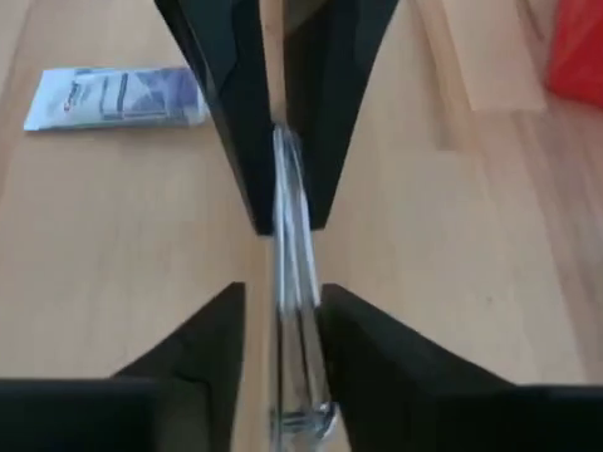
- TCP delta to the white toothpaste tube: 0.083m to the left, 0.046m up, 0.093m forward
